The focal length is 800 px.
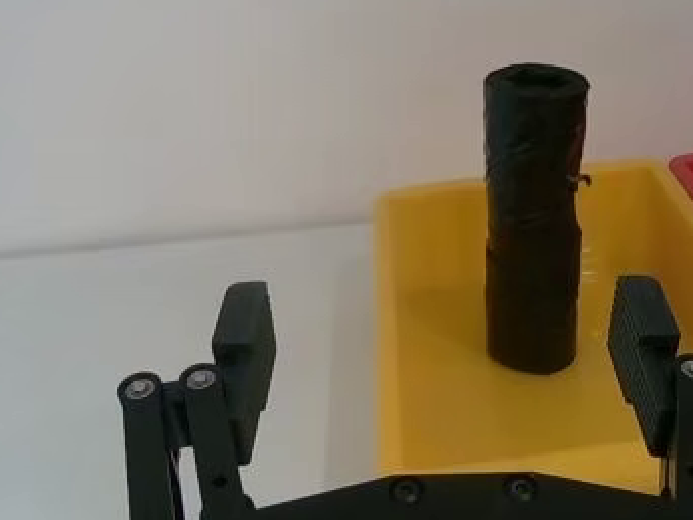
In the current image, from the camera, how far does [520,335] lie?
408 mm

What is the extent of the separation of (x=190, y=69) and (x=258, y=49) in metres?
0.05

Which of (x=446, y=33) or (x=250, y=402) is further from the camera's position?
(x=446, y=33)

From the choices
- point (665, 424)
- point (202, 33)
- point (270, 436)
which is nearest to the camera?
point (665, 424)

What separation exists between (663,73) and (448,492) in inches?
18.96

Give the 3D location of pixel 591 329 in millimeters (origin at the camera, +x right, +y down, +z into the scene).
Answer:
(140, 40, 442)

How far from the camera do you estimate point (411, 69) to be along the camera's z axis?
517 mm

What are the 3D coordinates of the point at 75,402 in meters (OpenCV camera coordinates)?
(-0.149, 0.078, 0.455)

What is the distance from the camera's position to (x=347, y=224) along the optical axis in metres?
0.57

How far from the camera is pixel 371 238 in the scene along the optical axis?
1.839 ft

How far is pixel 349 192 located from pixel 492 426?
22.4cm

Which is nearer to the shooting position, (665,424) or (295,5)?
(665,424)

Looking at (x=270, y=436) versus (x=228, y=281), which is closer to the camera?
(x=270, y=436)

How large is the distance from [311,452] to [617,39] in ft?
1.08

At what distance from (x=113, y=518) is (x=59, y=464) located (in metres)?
0.05

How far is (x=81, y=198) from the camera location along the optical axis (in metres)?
0.56

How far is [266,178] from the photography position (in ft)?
1.82

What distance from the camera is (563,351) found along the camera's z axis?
0.41m

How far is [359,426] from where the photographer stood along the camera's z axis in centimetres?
41.0

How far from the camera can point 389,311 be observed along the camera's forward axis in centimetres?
39.7

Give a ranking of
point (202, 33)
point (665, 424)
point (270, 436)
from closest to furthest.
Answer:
point (665, 424)
point (270, 436)
point (202, 33)

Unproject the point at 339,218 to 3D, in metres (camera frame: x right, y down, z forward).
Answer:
(-0.004, -0.030, 0.570)

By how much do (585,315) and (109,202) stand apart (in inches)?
12.95
